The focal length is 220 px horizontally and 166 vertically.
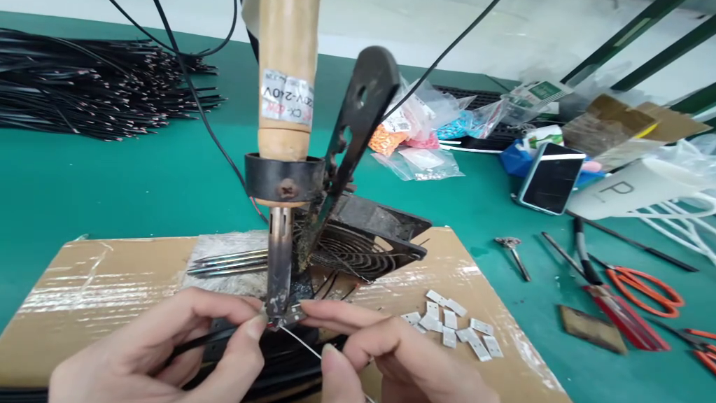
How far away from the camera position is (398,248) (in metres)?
0.169

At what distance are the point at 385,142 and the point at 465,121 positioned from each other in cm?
19.2

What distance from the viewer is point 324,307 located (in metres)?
0.130

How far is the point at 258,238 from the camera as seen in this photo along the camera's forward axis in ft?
0.630

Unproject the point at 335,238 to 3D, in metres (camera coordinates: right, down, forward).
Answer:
(-0.019, 0.040, 0.177)

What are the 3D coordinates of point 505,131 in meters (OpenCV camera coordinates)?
(0.312, -0.201, 0.568)

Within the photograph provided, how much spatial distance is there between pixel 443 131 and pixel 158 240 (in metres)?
0.562

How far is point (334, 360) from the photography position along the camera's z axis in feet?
0.344

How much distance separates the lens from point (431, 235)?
1.077 feet

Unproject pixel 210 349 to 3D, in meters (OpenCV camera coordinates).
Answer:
(-0.082, 0.111, 0.104)

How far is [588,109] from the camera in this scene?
579mm

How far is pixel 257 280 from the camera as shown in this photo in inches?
6.40

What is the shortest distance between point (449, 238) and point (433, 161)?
0.217m

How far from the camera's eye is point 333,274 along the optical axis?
232 mm

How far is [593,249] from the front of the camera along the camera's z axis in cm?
39.9

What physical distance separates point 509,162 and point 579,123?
0.683 feet
